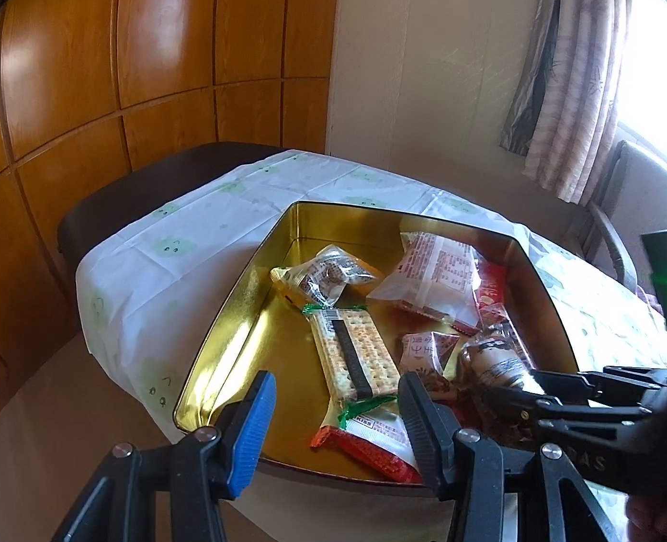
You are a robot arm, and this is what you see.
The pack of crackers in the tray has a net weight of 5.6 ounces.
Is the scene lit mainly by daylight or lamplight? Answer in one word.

Daylight

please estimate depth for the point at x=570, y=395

13.8 centimeters

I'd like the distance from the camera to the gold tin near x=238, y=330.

23.0 centimeters

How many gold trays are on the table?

There is one gold tray on the table.

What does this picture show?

A gripper with dark fingers is held near a gold tray of packaged snacks on a table with a light patterned cloth, in a room with wood panelling and a curtained window.

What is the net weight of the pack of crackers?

5.6 ounces

